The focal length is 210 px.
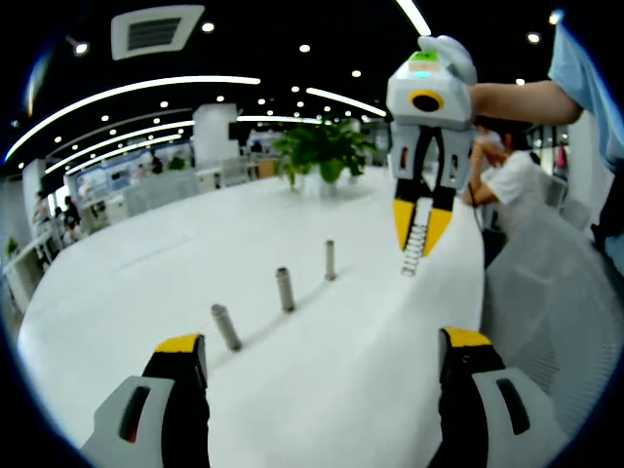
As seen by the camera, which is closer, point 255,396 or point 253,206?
point 255,396

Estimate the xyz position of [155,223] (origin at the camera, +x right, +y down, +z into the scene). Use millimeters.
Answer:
(-581, -55, 571)

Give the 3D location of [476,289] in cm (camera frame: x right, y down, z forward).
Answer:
(23.8, 7.5, 23.9)

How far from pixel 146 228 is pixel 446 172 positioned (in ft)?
2.614

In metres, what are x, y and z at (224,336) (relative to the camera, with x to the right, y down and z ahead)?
(-0.090, 0.094, 0.168)

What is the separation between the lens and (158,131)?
156.52 inches

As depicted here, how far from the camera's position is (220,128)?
413.7 centimetres

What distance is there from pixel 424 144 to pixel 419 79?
0.078 m

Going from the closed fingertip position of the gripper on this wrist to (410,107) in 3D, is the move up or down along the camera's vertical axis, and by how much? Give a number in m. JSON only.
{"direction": "up", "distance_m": 0.169}

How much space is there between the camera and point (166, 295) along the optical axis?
246 mm

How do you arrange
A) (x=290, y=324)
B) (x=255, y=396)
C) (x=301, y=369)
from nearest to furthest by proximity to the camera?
(x=255, y=396) < (x=301, y=369) < (x=290, y=324)

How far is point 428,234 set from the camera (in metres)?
0.169

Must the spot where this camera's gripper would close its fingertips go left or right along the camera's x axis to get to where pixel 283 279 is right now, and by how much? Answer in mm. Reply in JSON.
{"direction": "left", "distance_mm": 41}

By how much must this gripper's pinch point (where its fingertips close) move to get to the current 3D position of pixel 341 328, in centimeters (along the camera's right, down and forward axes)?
(2.2, 3.8, 9.4)

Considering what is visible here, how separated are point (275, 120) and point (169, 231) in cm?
576.2

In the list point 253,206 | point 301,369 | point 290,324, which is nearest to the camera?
point 301,369

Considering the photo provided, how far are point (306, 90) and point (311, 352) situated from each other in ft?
18.220

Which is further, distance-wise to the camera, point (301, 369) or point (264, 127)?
point (264, 127)

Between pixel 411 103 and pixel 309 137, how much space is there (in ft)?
1.806

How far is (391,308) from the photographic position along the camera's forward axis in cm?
23.1

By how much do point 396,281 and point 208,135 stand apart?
5337mm

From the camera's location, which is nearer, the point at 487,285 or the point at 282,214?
the point at 487,285

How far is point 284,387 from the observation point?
5.70 inches

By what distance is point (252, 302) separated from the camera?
9.80 inches

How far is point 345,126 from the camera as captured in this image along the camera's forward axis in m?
0.622

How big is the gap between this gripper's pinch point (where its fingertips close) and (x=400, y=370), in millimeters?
103

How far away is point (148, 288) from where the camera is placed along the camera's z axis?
0.258m
